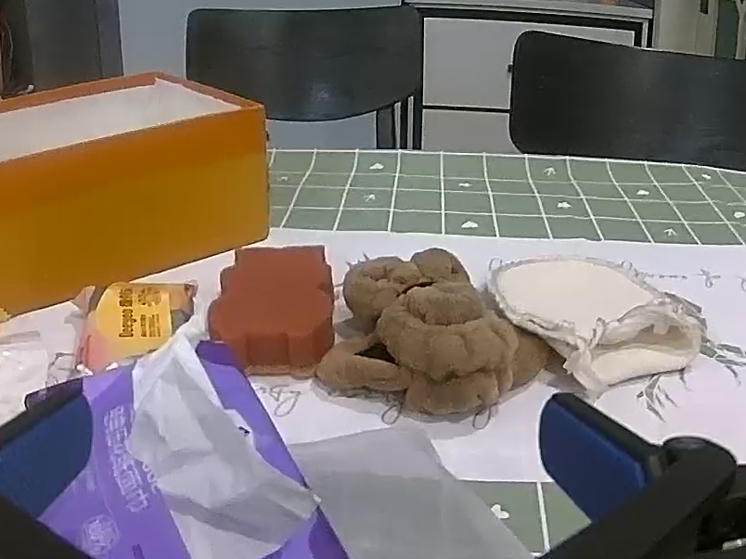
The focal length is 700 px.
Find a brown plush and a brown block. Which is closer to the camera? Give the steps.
Brown plush: pixel (423, 340), depth ≈ 36.2 cm
Brown block: pixel (275, 312), depth ≈ 41.3 cm
Compare the depths: 36.2 < 41.3
Closer: brown plush
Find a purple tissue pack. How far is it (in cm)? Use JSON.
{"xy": [163, 470], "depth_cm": 21.1}
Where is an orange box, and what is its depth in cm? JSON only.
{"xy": [80, 201], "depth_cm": 47.7}
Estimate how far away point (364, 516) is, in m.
0.303
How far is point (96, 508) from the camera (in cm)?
20.8
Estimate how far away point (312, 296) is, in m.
0.431
